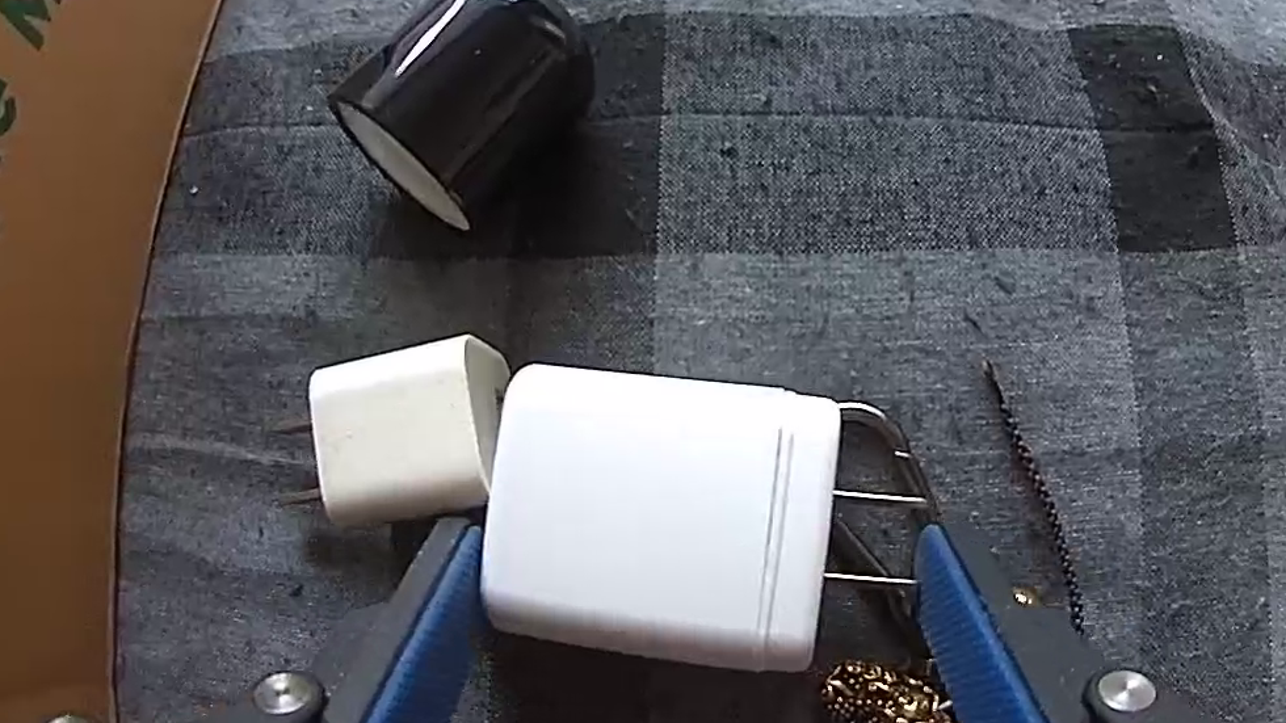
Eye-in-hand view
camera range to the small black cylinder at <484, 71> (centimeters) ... 12.9
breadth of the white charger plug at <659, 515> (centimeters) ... 4.9
